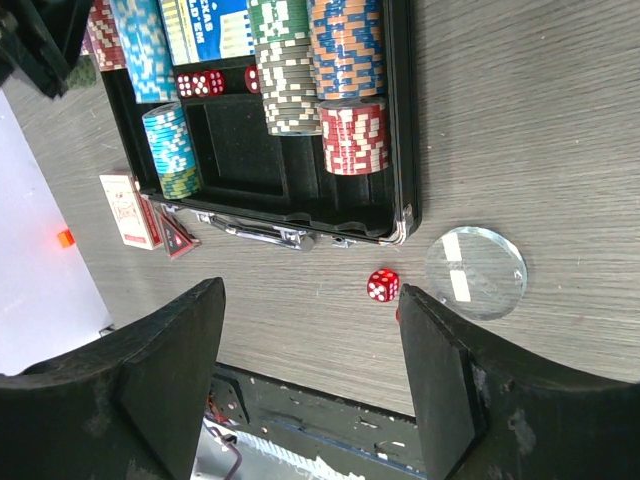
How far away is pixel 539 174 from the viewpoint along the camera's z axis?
9.15 inches

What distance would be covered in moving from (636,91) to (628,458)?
206mm

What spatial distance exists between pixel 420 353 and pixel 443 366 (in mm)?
20

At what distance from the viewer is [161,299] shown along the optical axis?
1.927 feet

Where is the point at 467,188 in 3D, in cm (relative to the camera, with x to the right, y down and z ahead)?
(8.9, -3.1, 26.1)

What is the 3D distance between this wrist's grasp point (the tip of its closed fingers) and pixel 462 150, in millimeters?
152

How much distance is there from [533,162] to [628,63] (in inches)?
2.33

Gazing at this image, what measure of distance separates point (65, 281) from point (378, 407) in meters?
0.622

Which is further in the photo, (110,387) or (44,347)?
(44,347)

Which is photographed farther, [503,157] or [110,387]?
[503,157]

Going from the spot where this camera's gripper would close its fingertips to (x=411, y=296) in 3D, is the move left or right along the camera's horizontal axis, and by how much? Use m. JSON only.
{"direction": "right", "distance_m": 0.031}

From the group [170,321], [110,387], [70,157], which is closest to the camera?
[110,387]

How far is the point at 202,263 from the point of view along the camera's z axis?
0.483 metres

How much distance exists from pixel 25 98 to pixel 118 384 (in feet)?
2.245

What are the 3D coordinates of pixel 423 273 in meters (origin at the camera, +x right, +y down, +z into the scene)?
(0.073, 0.024, 0.305)

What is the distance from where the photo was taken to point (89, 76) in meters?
0.457

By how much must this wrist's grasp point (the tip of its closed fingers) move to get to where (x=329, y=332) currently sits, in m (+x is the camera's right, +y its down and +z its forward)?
(0.013, 0.067, 0.247)

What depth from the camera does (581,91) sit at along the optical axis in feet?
0.676

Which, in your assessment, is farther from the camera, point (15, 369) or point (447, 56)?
point (15, 369)

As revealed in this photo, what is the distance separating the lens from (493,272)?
267 millimetres

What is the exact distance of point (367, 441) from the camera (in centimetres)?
42.8

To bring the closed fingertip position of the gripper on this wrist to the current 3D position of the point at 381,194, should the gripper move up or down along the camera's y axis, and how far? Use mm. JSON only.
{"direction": "up", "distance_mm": 48}

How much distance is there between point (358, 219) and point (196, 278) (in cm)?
28.8

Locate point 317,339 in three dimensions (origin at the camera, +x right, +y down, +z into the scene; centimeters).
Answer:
(-0.2, 9.4, 41.0)

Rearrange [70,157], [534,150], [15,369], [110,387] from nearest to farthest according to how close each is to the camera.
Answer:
1. [110,387]
2. [534,150]
3. [70,157]
4. [15,369]

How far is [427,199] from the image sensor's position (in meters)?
0.280

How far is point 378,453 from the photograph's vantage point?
1.394 ft
